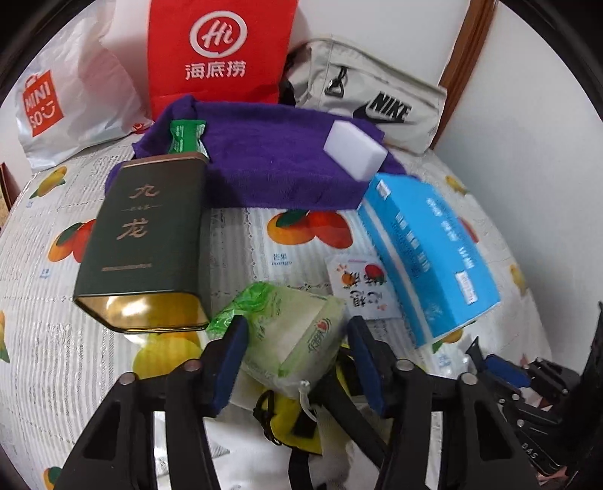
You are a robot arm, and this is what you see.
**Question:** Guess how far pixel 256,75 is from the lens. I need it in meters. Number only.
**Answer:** 0.279

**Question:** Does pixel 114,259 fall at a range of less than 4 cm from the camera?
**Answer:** no

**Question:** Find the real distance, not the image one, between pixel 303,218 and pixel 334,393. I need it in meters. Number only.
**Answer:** 0.163

